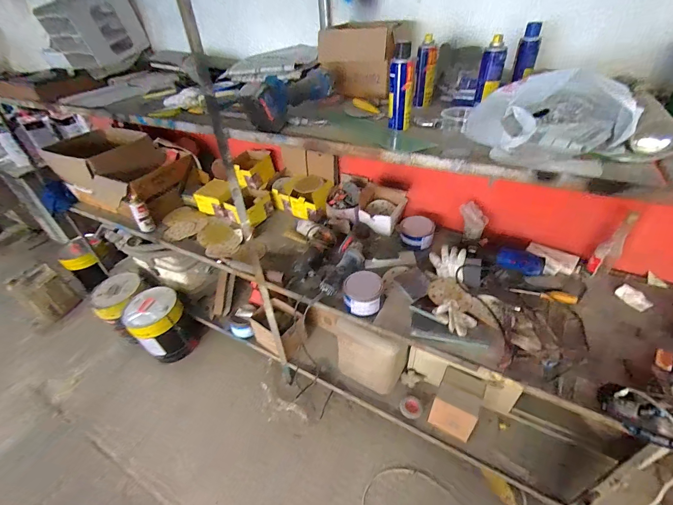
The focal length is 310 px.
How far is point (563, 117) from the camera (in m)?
0.565
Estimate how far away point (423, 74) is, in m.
0.804
